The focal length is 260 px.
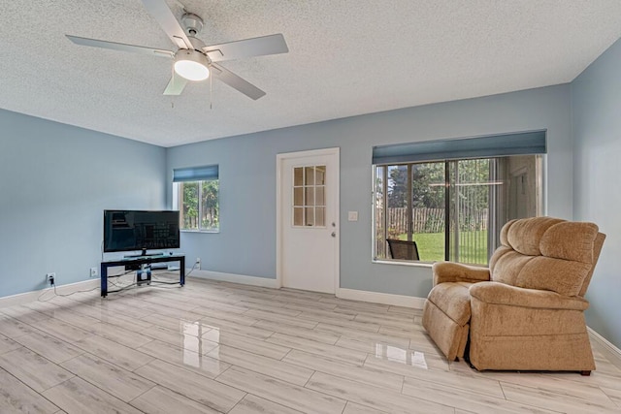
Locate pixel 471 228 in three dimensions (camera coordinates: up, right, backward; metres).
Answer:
(-0.25, 1.87, -3.08)

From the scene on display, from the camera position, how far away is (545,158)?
2.71 meters

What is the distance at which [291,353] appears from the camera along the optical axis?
215 centimetres

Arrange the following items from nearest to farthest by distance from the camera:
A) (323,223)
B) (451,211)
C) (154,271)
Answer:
(451,211), (323,223), (154,271)

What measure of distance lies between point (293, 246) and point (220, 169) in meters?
1.85

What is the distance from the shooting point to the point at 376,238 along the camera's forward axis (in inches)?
136

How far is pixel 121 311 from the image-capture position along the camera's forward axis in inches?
120

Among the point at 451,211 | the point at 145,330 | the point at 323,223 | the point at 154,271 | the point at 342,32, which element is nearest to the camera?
the point at 342,32

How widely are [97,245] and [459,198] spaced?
5173 mm

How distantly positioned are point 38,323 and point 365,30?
4.07 m

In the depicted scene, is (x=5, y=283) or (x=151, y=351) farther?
(x=5, y=283)

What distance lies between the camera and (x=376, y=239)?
3467mm

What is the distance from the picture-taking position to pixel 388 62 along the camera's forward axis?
222 cm

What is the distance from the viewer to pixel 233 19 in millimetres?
1740

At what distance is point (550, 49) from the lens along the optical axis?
206 centimetres

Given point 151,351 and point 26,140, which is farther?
point 26,140

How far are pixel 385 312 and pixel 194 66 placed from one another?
2964mm

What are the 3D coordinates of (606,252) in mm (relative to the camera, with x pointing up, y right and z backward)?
(-371, 2412, -2148)

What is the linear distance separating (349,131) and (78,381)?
11.5 feet

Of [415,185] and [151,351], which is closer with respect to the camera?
[151,351]

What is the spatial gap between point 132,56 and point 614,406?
4057 mm

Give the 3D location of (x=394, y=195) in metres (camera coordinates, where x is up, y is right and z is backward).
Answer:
(0.15, 1.09, -3.44)

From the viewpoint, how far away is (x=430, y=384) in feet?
5.78
